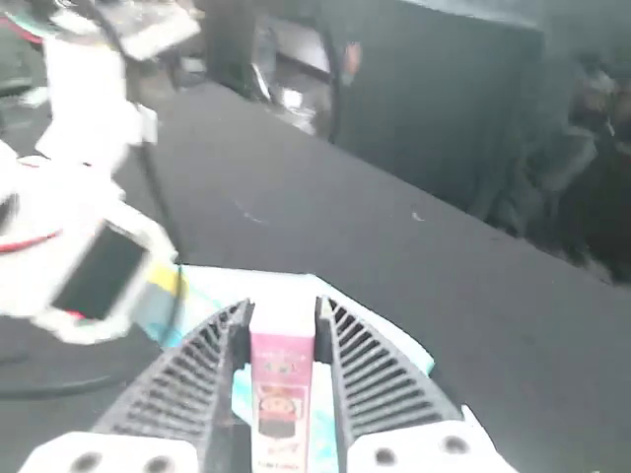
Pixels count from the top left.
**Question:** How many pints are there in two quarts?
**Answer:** Four pints

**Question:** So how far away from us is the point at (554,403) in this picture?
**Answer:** About 32.8 cm.

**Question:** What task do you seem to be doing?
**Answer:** Picking up or moving a small item

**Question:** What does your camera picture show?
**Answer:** It shows a gripper holding a small pink and white item over a dark surface, with a white robot arm off to the left.

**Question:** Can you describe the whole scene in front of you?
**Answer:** My two ribbed gripper fingers are holding a small pink and white item with a printed front above a dark surface. Behind it is a pale white and light blue item, and part of a white robot arm with a black cable is on the left. The background is dark and blurry.

